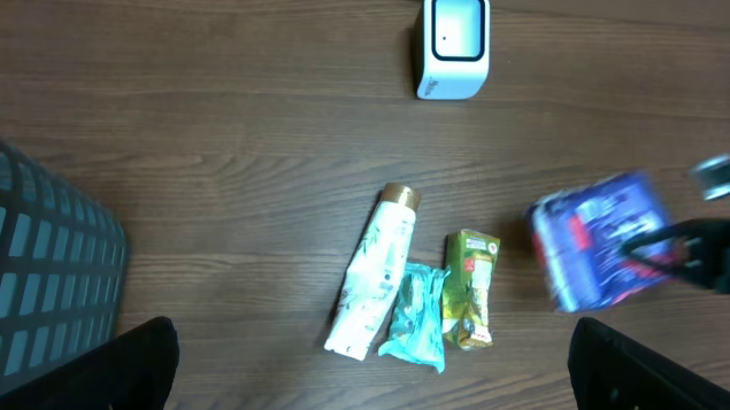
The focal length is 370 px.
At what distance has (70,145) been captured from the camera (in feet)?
1.468

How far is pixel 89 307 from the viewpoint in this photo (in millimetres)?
335

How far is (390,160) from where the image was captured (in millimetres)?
504

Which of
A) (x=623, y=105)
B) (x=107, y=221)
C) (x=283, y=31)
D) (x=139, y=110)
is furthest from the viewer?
(x=623, y=105)

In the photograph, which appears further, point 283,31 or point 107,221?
point 283,31

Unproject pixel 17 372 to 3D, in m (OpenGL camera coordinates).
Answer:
(-0.223, -0.108, -0.240)

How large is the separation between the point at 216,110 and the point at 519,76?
43.9cm

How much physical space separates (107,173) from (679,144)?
82.2 centimetres

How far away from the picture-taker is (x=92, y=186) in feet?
1.449

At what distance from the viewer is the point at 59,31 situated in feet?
1.553

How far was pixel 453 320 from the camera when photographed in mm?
443

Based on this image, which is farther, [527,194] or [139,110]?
[527,194]

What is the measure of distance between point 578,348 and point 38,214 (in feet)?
1.024

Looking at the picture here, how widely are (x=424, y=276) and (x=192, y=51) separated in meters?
0.421

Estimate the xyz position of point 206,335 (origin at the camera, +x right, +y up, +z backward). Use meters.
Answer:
(-0.182, -0.150, -0.427)

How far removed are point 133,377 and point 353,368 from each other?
0.398 m

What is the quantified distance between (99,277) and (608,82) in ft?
2.398

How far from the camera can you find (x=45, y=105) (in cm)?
45.3

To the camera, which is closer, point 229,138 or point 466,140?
point 229,138

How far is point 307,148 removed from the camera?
490 mm

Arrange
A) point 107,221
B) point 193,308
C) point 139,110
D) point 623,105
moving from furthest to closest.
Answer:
1. point 623,105
2. point 139,110
3. point 193,308
4. point 107,221

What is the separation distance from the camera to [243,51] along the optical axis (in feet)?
1.657

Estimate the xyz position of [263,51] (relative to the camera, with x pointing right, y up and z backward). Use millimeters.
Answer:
(-138, 210, -510)
